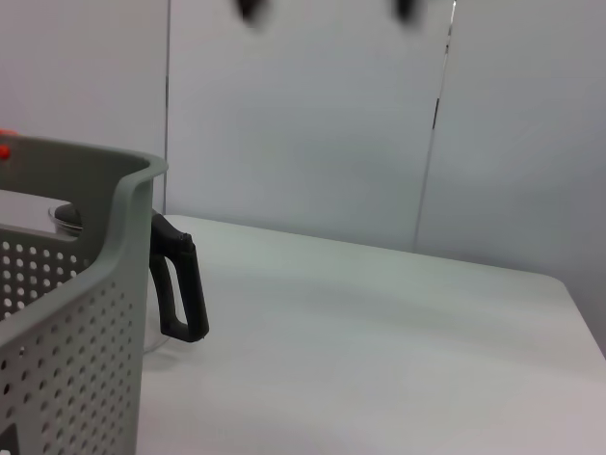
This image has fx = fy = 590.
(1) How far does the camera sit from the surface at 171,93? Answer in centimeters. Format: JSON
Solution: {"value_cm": 85.8}
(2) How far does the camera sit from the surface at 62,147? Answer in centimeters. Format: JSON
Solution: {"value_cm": 36.3}
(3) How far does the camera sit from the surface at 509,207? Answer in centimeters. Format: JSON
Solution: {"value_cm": 82.3}
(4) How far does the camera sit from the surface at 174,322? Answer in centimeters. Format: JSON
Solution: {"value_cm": 49.6}
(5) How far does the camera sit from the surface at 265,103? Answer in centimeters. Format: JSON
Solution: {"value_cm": 83.9}
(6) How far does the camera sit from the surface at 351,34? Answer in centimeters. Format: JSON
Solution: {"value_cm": 79.3}
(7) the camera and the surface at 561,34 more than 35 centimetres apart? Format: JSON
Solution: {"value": true}
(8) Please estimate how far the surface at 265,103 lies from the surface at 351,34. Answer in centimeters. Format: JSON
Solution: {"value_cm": 15.1}
